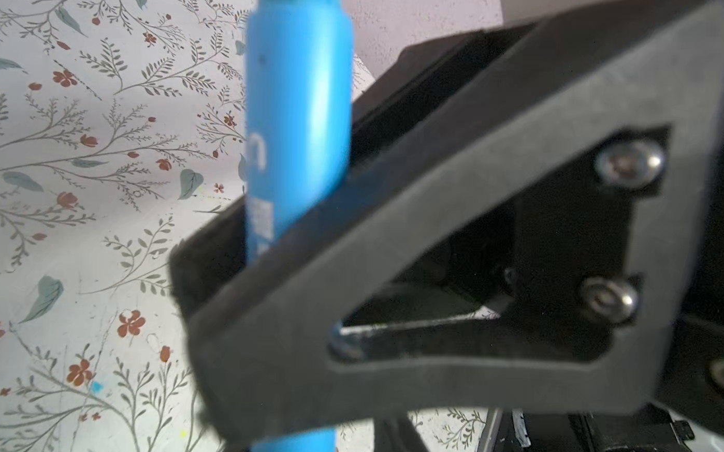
From the viewpoint of this photo, the blue pen located at (298, 93) is four centimetres away.
From the viewpoint of this photo, the surface at (102, 159) is twenty-five centimetres away.
From the viewpoint of this photo, the surface at (175, 78) is thirty-three centimetres away.
